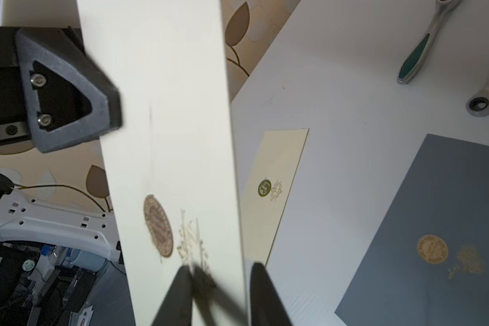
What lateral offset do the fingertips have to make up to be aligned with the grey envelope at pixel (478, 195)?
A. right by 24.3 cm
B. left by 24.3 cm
A
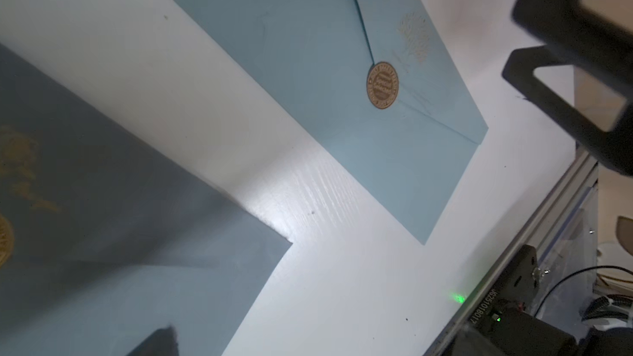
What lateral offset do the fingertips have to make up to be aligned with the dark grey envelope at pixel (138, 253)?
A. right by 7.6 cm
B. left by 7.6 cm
B
